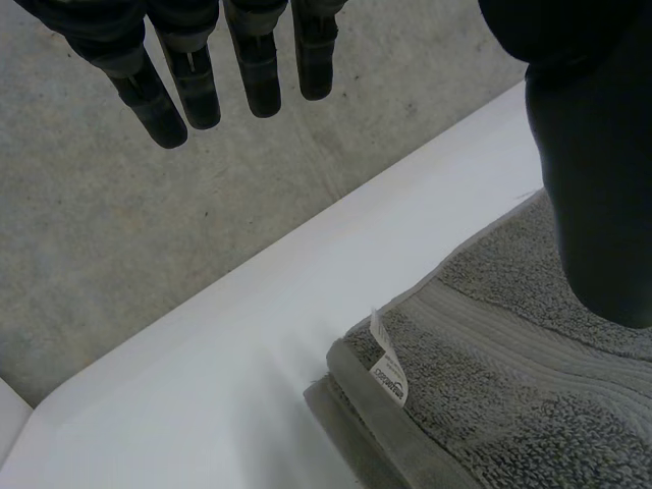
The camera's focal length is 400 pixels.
How far is the spot at (x=163, y=189) from me, looking through this camera? Roughly is fine. Reply in plain English.

That's 0.60 m.

How far is the spot at (x=301, y=214) from me, looking through this camera? Roughly is fine. Reply in plain English.

That's 0.69 m.

How far is the spot at (x=261, y=262) from me, looking through this camera? Roughly is fine. Reply in plain English.

That's 0.62 m.

